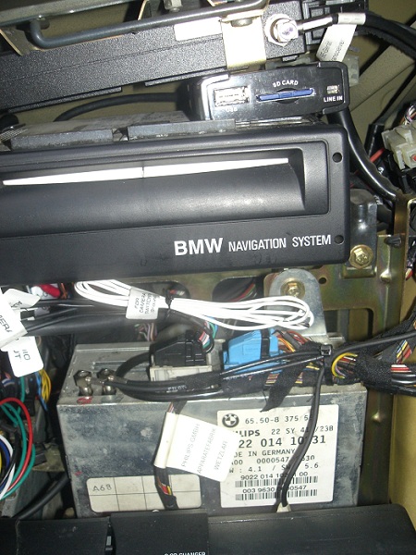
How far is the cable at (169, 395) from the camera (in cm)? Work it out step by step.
Edges: (123, 394), (221, 394)
True size ≈ 4.9 cm
Apparent size = 221 − 123 = 98 px
Focal length ≈ 610 px
Depth = focal length × true size / apparent size = 610 × 4.9 / 98 = 30.5 cm
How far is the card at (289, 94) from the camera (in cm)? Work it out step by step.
Edges: (256, 98), (315, 92)
True size ≈ 2.6 cm
Apparent size = √((315 − 256)² + (98 − 92)²) = 59 px
Depth = focal length × true size / apparent size = 610 × 2.6 / 59 = 26.9 cm
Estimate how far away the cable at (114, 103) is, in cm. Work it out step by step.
Edges: (55, 117), (177, 97)
True size ≈ 6.6 cm
Apparent size = √((177 − 55)² + (117 − 97)²) = 124 px
Depth = focal length × true size / apparent size = 610 × 6.6 / 124 = 32.5 cm
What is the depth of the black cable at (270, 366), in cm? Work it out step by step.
Edges: (222, 375), (320, 357)
True size ≈ 4.7 cm
Apparent size = √((320 − 222)² + (375 − 357)²) = 100 px
Depth = focal length × true size / apparent size = 610 × 4.7 / 100 = 28.7 cm
